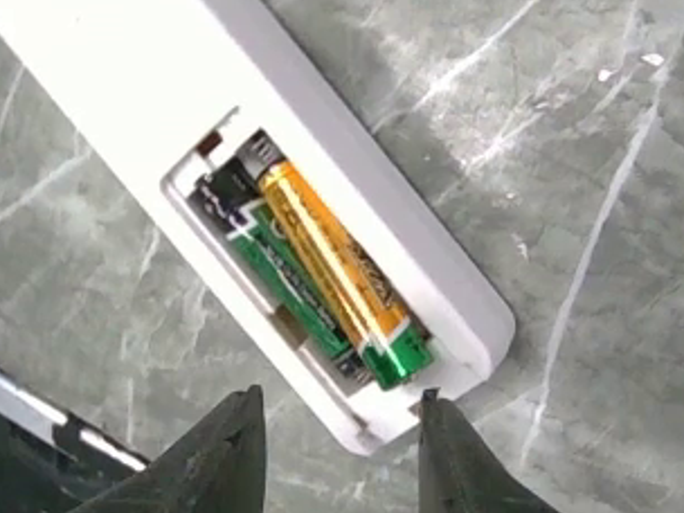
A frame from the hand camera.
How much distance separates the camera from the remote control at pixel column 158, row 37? Around 162mm.
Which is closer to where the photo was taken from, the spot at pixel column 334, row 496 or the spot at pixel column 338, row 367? The spot at pixel column 338, row 367.
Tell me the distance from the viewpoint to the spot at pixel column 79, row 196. Around 208mm.
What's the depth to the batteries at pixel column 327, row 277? Around 167mm.
